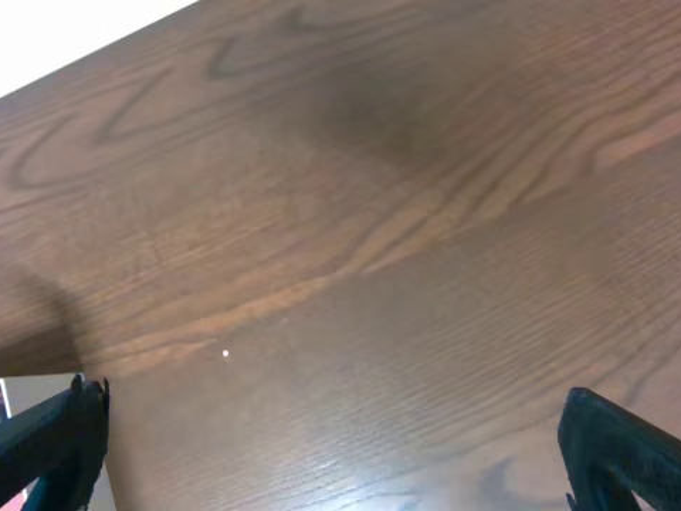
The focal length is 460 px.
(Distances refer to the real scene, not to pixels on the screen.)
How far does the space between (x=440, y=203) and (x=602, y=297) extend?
15.2 centimetres

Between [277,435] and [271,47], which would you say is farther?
[271,47]

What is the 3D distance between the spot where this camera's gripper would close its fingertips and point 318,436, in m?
0.312

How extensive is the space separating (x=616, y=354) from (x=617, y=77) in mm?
245

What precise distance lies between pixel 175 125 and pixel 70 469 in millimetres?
433

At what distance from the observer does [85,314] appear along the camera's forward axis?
432mm

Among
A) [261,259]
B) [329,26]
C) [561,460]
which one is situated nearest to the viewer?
[561,460]

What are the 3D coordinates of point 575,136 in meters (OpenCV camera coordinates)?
(0.208, -0.105, 0.409)

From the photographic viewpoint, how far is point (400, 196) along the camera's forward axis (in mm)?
418

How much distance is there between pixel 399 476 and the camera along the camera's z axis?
1.213ft

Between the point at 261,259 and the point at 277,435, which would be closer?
the point at 277,435

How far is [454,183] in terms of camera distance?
41.4 cm

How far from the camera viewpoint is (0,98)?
0.498m

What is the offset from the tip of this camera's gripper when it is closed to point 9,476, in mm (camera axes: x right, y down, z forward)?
(-47, -2, -28)

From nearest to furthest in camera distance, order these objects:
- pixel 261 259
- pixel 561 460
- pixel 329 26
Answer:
1. pixel 561 460
2. pixel 261 259
3. pixel 329 26

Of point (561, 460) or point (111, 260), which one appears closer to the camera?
point (561, 460)

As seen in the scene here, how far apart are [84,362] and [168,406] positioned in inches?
3.71

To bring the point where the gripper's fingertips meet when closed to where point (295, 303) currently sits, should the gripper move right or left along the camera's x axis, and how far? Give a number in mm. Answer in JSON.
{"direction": "left", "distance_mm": 38}

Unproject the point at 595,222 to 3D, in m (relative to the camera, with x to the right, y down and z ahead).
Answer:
(0.215, -0.028, 0.391)

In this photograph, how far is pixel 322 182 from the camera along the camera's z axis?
430mm

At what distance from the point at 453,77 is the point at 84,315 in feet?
1.369

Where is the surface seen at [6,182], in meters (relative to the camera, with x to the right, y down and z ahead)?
(-0.352, -0.077, 0.474)

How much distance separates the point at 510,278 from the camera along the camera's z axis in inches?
15.37

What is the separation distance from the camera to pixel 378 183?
42.3cm

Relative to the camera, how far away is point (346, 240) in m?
0.415

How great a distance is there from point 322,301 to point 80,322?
0.234m

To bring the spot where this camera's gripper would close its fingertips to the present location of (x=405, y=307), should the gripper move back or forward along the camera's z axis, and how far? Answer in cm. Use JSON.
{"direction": "forward", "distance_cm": 30.2}
